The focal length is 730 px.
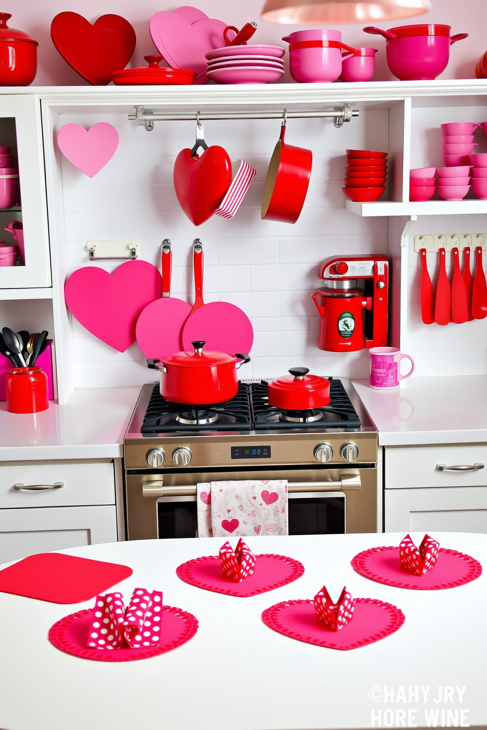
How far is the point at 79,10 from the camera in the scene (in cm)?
261

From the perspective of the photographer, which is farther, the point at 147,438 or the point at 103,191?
the point at 103,191

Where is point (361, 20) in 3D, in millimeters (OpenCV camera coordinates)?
(199, -582, 1229)

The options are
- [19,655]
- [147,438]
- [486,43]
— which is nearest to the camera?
[19,655]

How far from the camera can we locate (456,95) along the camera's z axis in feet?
8.16

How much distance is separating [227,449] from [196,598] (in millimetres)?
925

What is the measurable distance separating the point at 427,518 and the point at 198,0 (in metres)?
1.98

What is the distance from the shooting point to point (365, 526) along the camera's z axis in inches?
90.7

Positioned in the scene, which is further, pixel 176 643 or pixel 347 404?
pixel 347 404

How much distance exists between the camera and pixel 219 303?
2.84 metres

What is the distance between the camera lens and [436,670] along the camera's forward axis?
44.1 inches

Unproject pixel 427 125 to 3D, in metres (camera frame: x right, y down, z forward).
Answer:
(0.70, -0.91, 2.75)

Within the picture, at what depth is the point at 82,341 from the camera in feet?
9.43

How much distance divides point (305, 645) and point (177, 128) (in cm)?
206

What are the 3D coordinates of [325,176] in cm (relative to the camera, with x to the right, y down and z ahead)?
(31, -72, 279)

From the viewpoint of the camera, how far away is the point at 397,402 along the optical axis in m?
2.61

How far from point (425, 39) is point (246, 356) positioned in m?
1.21

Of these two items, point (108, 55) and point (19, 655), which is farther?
point (108, 55)

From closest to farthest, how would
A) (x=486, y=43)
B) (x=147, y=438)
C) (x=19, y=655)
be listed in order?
(x=19, y=655)
(x=147, y=438)
(x=486, y=43)

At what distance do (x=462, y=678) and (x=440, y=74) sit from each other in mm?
2187

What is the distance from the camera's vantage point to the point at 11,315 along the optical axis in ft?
9.30

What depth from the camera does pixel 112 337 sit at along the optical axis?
2848 millimetres

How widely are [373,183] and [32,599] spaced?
1878 millimetres
